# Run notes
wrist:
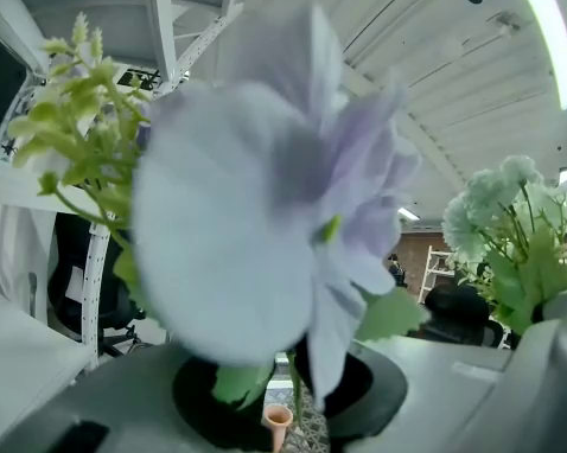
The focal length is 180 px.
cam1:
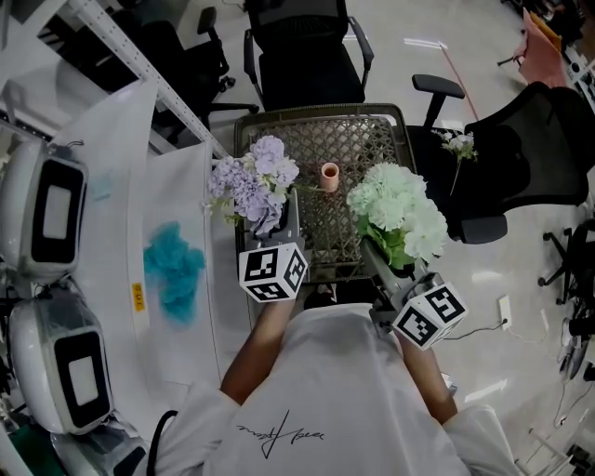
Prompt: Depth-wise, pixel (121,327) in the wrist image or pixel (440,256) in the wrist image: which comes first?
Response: pixel (121,327) in the wrist image

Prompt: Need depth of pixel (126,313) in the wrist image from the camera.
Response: about 0.62 m

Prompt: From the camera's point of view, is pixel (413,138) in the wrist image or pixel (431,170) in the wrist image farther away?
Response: pixel (431,170) in the wrist image

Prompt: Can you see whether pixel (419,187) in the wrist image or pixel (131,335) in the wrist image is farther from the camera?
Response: pixel (419,187) in the wrist image

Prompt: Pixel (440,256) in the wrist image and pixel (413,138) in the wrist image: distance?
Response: about 3.23 m

